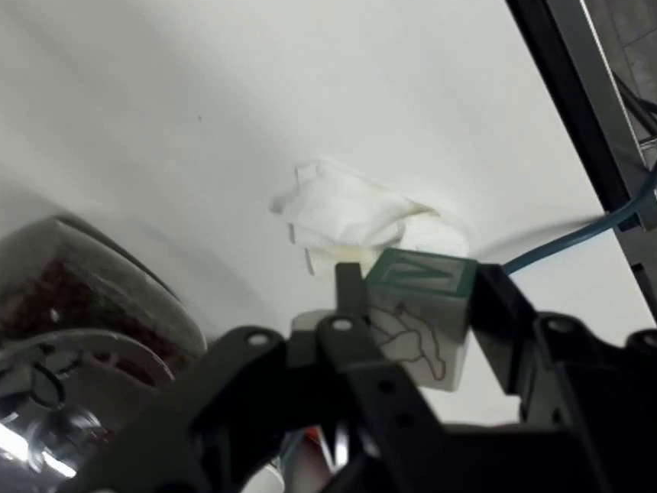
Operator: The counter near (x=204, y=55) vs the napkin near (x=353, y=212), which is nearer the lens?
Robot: the counter
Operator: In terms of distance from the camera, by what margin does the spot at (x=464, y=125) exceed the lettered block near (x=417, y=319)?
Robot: 16.8 centimeters
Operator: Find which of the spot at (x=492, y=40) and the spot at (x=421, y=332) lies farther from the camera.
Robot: the spot at (x=492, y=40)
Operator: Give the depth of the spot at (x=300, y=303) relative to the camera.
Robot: 42.1 centimeters
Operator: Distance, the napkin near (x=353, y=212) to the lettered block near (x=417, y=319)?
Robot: 20.7 centimeters
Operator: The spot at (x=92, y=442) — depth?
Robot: 27.4 centimeters
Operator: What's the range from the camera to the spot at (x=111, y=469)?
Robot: 8.4 centimeters
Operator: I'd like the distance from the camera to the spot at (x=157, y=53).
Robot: 30.2 centimeters
